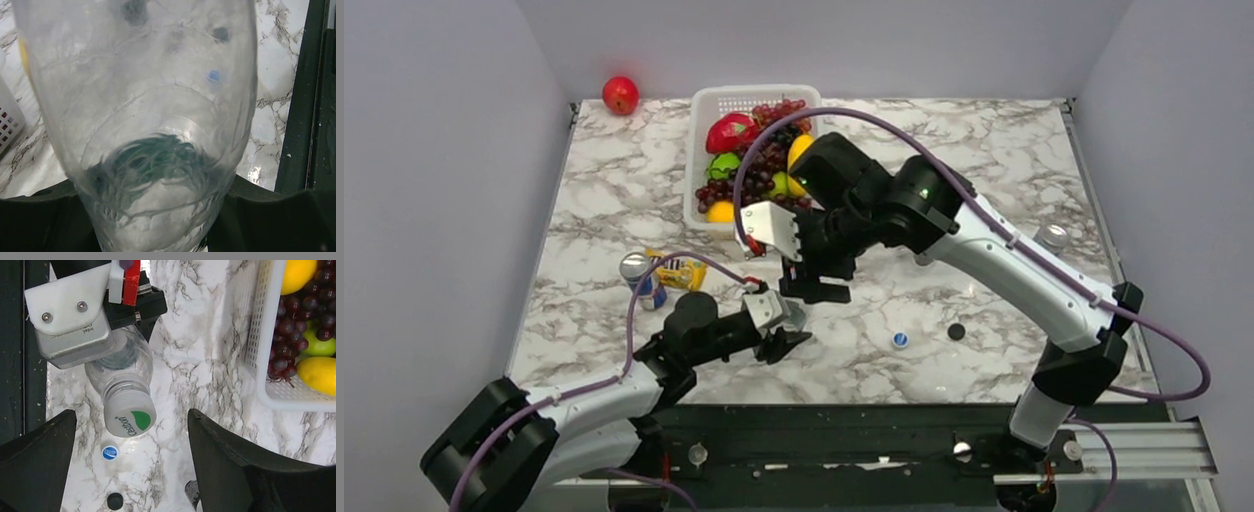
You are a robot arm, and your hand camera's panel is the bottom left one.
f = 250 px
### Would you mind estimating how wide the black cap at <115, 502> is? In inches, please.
1.2

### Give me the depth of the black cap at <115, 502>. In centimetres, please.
46.1

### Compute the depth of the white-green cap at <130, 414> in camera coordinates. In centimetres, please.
14.8

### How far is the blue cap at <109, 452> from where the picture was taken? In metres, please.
0.431

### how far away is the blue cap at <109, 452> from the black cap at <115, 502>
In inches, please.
4.1

